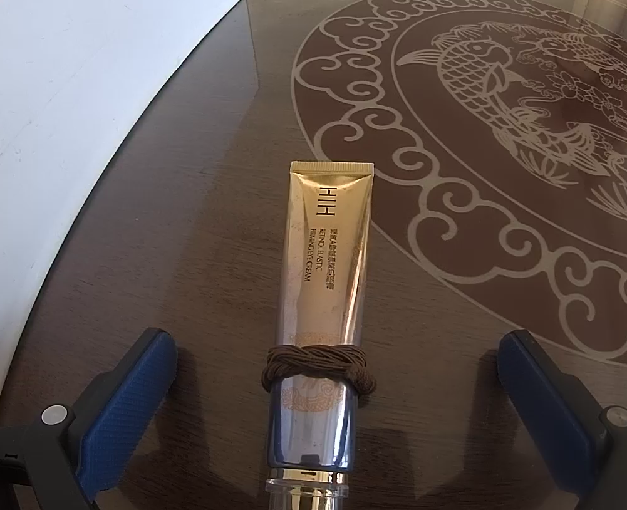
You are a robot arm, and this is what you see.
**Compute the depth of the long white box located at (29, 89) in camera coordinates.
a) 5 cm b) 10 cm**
b

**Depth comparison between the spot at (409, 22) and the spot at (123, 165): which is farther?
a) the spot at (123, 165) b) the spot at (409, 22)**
b

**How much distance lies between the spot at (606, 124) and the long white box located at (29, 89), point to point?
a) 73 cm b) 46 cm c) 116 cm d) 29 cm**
d

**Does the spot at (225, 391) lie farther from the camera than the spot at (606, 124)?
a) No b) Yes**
a

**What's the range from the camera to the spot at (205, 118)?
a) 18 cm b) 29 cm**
a

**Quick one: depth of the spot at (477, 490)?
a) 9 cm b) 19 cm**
a

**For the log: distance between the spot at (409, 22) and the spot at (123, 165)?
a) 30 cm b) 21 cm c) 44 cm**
b

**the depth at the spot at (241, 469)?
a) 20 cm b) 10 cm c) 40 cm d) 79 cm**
b

